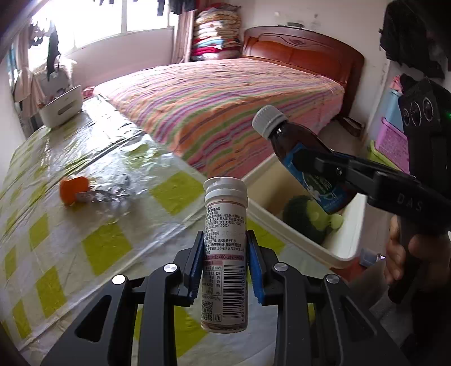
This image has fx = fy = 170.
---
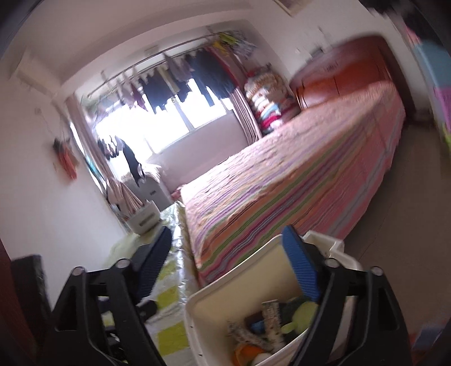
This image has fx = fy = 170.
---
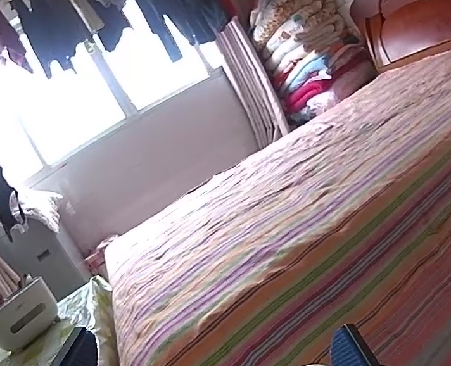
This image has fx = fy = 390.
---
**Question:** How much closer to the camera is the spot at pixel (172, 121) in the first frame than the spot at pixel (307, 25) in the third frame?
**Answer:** 211.6 centimetres.

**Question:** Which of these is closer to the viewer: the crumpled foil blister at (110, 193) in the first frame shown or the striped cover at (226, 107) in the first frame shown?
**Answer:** The crumpled foil blister.

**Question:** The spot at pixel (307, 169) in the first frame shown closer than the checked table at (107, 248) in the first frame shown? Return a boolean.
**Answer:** True

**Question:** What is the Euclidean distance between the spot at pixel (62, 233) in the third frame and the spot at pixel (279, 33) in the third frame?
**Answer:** About 199.1 centimetres.

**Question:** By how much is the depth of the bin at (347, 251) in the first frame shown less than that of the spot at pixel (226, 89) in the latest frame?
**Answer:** 296.1 centimetres.

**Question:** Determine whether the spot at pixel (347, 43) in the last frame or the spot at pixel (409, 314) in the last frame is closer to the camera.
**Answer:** The spot at pixel (409, 314) in the last frame.

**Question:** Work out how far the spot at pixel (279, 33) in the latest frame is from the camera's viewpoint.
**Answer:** About 262.4 centimetres.

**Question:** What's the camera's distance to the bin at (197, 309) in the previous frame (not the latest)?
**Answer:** About 20.5 centimetres.

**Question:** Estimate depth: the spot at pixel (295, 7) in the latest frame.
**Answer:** About 247.6 centimetres.

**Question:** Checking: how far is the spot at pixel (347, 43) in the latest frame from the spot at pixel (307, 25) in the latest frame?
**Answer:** About 29.9 centimetres.

